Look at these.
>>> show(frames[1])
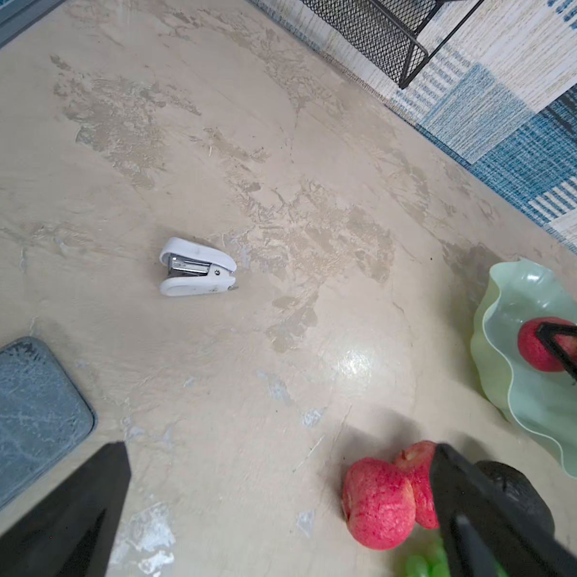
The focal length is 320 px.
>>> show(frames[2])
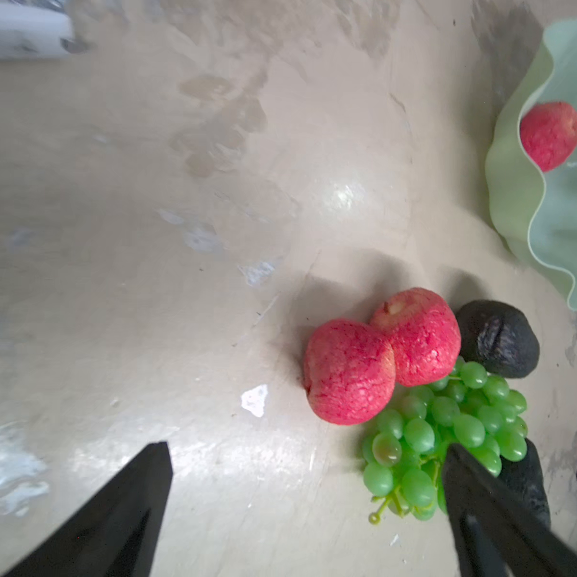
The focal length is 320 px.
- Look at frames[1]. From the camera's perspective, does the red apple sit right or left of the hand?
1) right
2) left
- 1) right
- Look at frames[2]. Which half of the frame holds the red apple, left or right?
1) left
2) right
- 2) right
